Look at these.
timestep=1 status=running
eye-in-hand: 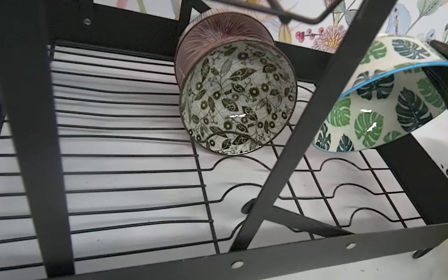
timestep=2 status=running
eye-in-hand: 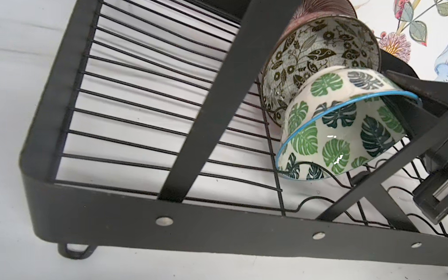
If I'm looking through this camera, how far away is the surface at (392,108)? roughly 0.213 m
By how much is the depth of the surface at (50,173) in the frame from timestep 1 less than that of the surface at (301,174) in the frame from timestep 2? 0.148 m
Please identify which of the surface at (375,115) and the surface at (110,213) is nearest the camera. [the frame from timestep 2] the surface at (110,213)
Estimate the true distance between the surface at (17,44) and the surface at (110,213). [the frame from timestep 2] roughly 0.181 m
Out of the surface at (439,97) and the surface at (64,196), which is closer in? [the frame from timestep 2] the surface at (64,196)
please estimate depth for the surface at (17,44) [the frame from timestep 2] roughly 0.263 m
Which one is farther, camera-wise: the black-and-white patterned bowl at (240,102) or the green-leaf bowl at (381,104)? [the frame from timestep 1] the black-and-white patterned bowl
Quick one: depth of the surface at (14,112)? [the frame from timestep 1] roughly 0.101 m
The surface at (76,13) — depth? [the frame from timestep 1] roughly 0.354 m
